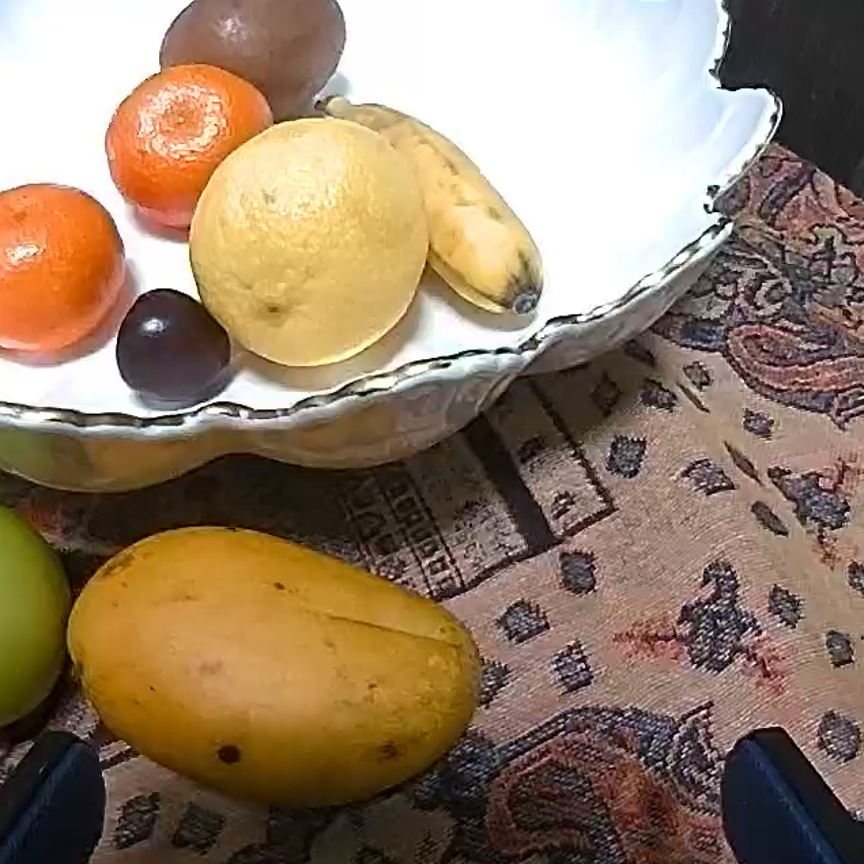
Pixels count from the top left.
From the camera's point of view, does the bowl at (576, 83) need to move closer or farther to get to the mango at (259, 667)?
closer
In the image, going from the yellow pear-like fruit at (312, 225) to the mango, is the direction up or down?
down
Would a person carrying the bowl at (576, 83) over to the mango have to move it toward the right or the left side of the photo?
left
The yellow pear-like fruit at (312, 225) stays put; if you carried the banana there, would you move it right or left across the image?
left
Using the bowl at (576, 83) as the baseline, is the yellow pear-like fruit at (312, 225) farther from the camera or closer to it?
closer
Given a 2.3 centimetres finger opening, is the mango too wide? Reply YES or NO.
YES
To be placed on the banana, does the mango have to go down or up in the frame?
up
